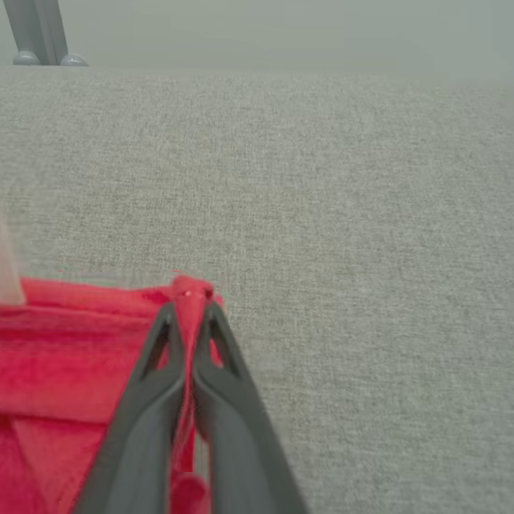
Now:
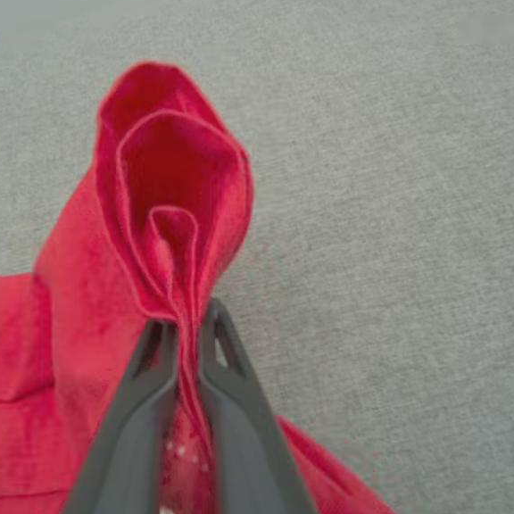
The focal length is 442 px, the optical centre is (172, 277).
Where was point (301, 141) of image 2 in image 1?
[428, 358]
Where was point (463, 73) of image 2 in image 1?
out of view
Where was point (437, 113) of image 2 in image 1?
out of view
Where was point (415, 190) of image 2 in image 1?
out of view
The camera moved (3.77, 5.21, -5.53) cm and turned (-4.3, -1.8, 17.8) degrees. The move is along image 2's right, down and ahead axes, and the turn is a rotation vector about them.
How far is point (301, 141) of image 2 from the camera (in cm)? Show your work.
In image 1: (428, 358)
Lens distortion: small
Without the rotation = (428, 358) rotated by (4.3, 1.8, -17.8) degrees = (453, 241)
Parallax in x = 453 − 301 = 152 px
Pixels from centre = 453 − 172 = 281 px
Depth = (focal length × move right − pixels from centre × move ahead) / parallax = (442 × 3.77 − 281 × (-5.53)) / 152 = (1666.34 − (-1553.93)) / 152 = 3220.27 / 152 = 21.2 cm
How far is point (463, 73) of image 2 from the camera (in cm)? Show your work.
In image 1: out of view, so can't triangulate
Depth by eye ≈ 21.4 cm
